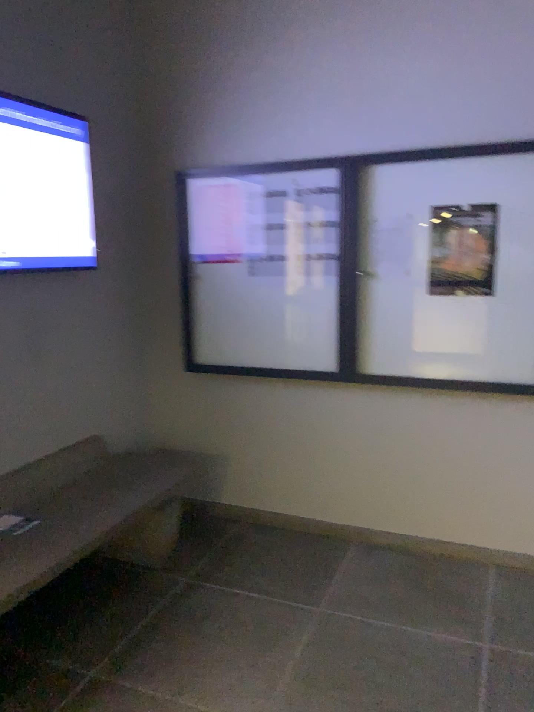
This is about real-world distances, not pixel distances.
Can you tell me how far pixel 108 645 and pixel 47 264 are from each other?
1.62 meters

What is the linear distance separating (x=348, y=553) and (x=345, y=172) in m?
1.93

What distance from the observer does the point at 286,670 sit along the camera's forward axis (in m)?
2.21

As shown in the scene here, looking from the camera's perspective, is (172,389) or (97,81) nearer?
(97,81)

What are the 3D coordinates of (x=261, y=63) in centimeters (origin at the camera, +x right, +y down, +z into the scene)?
(-2, -146, 304)

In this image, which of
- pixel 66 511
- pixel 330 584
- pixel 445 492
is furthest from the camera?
pixel 445 492

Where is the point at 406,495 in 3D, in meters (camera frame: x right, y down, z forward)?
(0.73, 0.76, 3.08)

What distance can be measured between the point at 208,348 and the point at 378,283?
1056 millimetres

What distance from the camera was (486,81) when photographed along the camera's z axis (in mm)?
2629

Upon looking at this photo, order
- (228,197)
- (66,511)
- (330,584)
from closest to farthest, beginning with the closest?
(66,511)
(330,584)
(228,197)

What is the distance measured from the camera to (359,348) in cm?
306

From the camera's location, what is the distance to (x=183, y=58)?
126 inches

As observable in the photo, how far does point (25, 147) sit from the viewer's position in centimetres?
248

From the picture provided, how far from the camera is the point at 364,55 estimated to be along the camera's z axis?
9.28 feet

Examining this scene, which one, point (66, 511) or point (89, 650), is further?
point (66, 511)

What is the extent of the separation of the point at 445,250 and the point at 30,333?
196 centimetres

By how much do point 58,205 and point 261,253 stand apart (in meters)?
1.06

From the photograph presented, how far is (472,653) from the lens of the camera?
7.45 ft

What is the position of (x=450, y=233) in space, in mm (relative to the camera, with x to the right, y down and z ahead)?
(871, -540, 2787)

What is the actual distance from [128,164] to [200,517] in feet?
6.74

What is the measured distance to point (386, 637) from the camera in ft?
7.82

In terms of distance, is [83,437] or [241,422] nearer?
[83,437]

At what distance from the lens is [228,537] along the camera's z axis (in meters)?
3.23
